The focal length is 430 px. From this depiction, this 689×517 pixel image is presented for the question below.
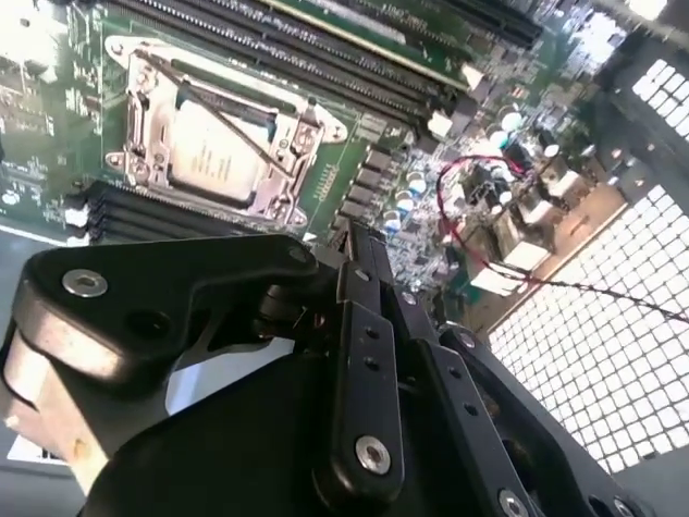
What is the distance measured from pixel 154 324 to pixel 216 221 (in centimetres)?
17.0

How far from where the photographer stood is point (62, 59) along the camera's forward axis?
17.5 centimetres

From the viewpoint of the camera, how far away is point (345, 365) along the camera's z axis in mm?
77

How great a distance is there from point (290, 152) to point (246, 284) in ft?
0.377

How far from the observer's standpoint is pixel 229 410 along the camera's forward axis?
6.7cm

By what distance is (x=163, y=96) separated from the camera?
0.583 ft

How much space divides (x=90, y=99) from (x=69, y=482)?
0.528 feet

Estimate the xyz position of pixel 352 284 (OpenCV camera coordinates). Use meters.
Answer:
(0.002, 0.007, 0.110)

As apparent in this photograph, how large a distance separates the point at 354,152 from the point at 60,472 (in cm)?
18.4

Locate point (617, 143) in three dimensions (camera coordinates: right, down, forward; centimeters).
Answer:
(11.6, -4.9, 18.1)

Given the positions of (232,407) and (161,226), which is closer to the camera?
(232,407)

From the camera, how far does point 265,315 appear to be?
105 millimetres

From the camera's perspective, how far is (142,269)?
79mm

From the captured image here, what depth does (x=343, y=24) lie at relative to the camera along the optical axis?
0.138 m

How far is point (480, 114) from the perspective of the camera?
18.5 cm

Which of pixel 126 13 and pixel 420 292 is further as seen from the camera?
pixel 420 292

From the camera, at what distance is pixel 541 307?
20.6 cm

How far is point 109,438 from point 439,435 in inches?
2.05

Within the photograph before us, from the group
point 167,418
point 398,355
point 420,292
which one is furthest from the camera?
point 420,292

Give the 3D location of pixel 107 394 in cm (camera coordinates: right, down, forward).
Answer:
(-3.7, 2.1, 6.6)

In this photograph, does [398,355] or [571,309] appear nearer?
[398,355]

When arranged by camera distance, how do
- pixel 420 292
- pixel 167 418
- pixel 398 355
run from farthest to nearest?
pixel 420 292
pixel 398 355
pixel 167 418

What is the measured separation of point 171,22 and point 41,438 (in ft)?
0.483
